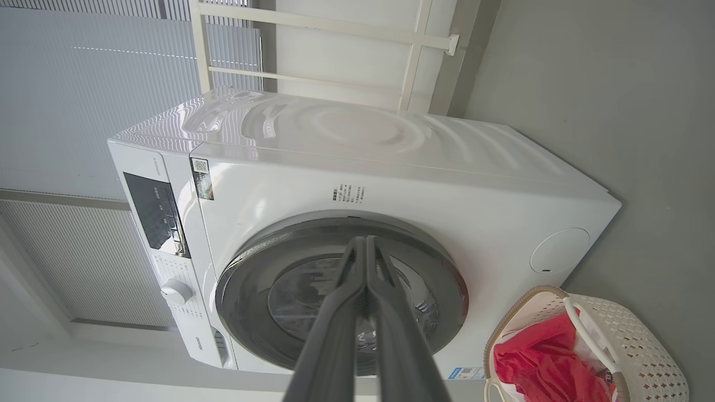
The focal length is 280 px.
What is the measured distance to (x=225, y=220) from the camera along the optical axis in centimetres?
43.1

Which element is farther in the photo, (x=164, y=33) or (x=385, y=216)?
(x=164, y=33)

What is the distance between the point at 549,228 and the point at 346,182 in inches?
12.70

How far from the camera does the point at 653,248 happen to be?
385mm

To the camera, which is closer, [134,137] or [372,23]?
[134,137]

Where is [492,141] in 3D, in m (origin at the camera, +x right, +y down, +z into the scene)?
(0.289, -0.124, 0.576)

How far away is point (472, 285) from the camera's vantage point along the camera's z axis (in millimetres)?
492

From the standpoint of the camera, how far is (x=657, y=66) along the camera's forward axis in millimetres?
387

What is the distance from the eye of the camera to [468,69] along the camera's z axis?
1051mm

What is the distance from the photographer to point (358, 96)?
45.52 inches

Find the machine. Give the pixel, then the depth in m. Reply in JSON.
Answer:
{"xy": [391, 168], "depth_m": 0.408}

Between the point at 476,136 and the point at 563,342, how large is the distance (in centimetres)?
41.1

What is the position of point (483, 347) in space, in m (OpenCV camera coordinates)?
(0.281, 0.322, 0.594)

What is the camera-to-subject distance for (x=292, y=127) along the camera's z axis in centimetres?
51.5

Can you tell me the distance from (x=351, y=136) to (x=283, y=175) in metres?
0.170

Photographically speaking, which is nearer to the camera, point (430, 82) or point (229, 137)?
point (229, 137)

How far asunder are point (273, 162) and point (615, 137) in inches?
22.09

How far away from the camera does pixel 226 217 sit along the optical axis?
1.404ft

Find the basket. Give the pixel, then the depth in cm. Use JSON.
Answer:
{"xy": [642, 347], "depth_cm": 31.4}
